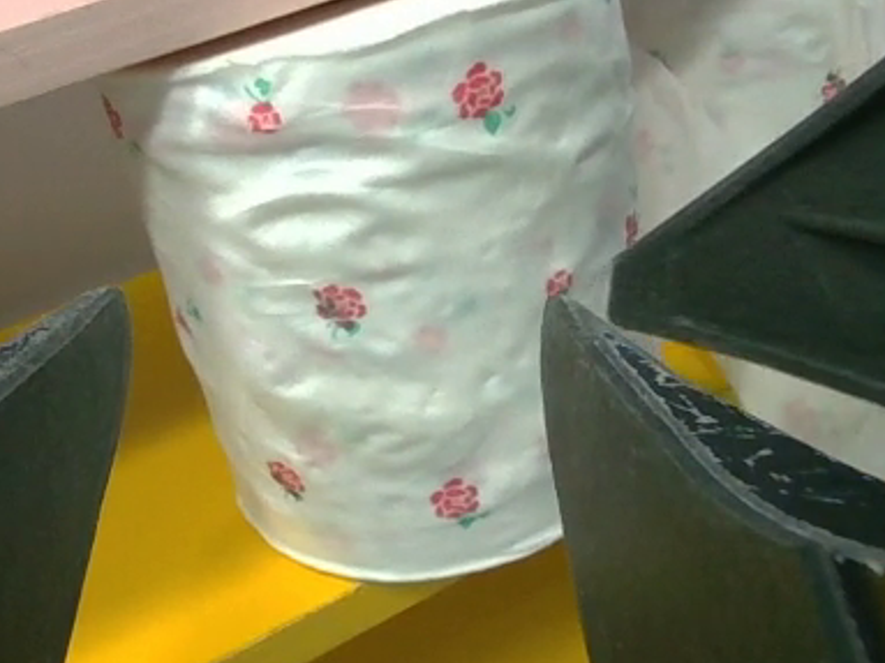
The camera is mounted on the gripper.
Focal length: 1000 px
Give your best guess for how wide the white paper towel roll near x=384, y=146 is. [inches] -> The white paper towel roll near x=384, y=146 measures 3.8 in across.
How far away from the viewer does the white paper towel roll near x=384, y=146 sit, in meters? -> From where the picture was taken, the white paper towel roll near x=384, y=146 is about 0.171 m away.
